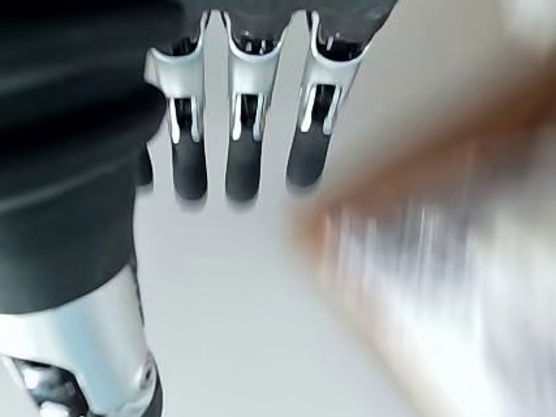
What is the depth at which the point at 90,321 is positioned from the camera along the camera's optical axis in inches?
2.58

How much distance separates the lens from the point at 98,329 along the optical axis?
0.067m

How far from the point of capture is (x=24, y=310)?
5.9 centimetres

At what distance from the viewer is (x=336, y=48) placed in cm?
12.7

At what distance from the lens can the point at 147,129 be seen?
5.9 cm

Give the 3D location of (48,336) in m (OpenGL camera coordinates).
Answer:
(-0.040, -0.022, -0.063)

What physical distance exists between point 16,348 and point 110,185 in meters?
0.035

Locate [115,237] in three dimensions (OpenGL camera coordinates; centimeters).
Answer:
(-2.8, -0.5, -6.4)

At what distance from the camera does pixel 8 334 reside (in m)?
0.061

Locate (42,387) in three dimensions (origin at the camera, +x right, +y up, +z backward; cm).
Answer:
(-4.5, -3.5, -6.9)

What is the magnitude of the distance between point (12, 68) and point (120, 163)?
0.020m

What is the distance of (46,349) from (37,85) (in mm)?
46

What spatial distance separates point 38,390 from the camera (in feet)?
0.226

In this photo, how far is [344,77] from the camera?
133 millimetres

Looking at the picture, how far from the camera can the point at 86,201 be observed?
5.8 cm

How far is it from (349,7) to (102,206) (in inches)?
2.40
